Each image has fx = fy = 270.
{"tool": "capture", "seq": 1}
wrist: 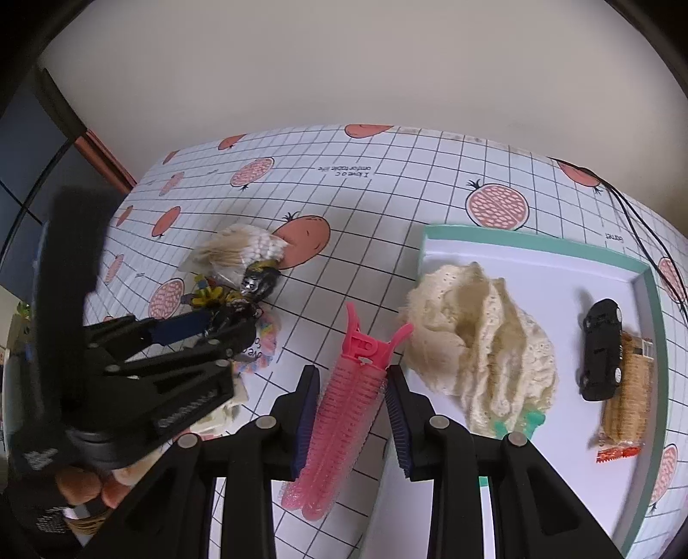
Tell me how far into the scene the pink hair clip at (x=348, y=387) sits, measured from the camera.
11.0 cm
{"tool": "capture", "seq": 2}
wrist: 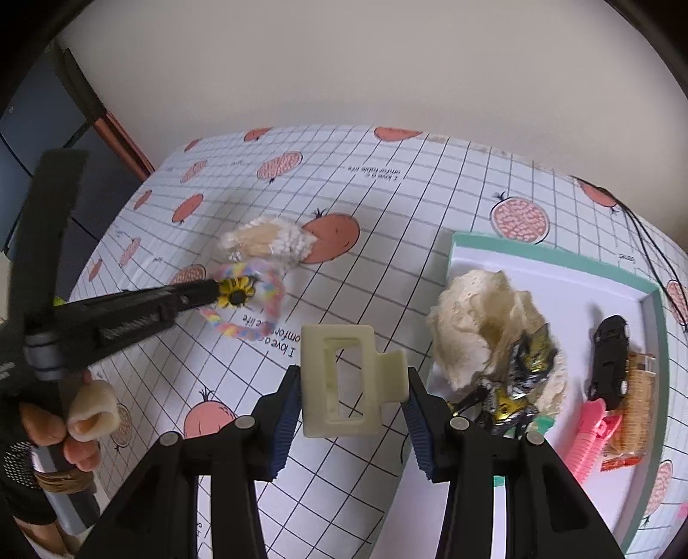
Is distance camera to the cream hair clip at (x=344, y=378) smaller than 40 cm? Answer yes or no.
yes
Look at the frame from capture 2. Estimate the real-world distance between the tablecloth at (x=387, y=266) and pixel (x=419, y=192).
8.8 cm
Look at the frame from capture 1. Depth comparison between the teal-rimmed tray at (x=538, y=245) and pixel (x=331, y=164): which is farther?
pixel (x=331, y=164)
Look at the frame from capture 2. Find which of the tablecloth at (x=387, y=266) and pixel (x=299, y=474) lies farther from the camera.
the tablecloth at (x=387, y=266)
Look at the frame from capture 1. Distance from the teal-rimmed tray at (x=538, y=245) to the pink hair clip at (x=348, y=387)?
16.1 cm
